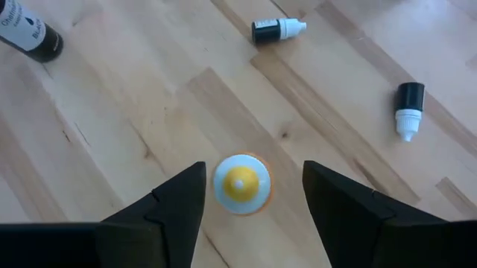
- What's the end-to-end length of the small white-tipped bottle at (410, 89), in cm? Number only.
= 4.7
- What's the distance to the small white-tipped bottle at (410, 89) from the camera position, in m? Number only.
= 0.195
